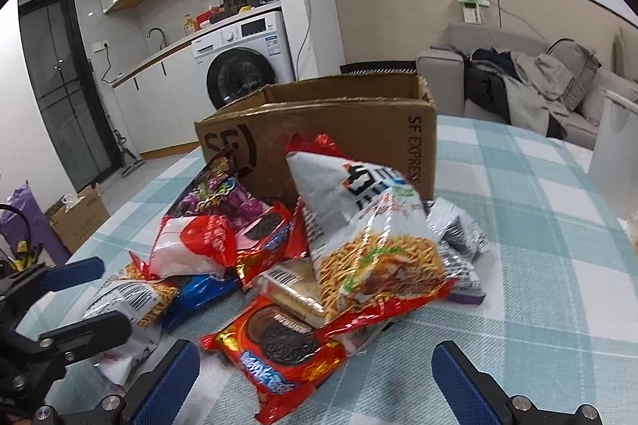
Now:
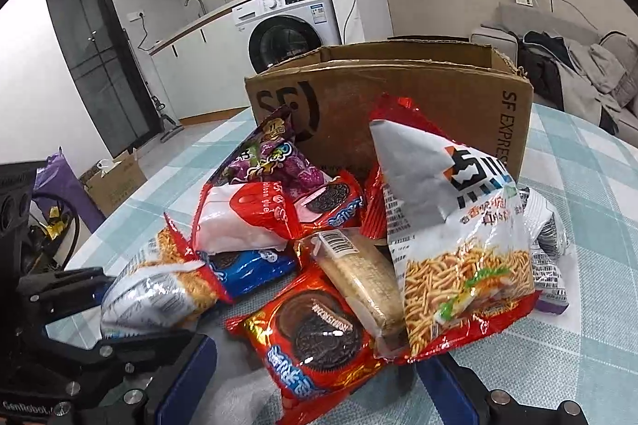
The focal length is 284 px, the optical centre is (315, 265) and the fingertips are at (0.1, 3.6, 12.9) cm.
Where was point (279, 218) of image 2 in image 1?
[217, 248]
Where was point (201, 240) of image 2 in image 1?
[155, 265]
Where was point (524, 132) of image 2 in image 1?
[432, 149]
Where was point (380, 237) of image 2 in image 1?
[304, 249]
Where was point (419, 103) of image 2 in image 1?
[335, 136]
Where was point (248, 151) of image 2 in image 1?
[198, 187]
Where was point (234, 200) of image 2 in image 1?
[184, 232]
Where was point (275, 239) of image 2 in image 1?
[215, 266]
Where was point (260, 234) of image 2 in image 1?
[203, 261]
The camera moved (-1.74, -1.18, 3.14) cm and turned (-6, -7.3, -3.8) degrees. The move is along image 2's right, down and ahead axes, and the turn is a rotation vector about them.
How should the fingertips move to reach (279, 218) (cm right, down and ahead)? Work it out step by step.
In image 1: (217, 248)
Lens distortion: too large to triangulate
Depth by eye: about 16.8 cm
Right of the camera = (x - centre x) * depth / focal length = (279 - 315) * 16.8 / 284 = -2.1 cm
Down from the camera = (y - centre y) * depth / focal length = (218 - 265) * 16.8 / 284 = -2.8 cm
Offset = (right, down, depth) - fingertips = (-2.1, -2.8, 16.8) - (0.1, 3.6, 12.9) = (-2.2, -6.4, 3.9) cm
Is that point where the fingertips would close? no
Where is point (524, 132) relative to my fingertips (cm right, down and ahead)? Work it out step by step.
In image 1: (432, 149)
Lens distortion: too large to triangulate
Depth by eye: about 12.1 cm
Right of the camera: about 12.5 cm
Down from the camera: about -8.0 cm
Offset = (right, down, depth) - fingertips = (12.5, -8.0, 12.1) - (0.1, 3.6, 12.9) = (12.4, -11.6, -0.8) cm
Is that point where the fingertips would close? no
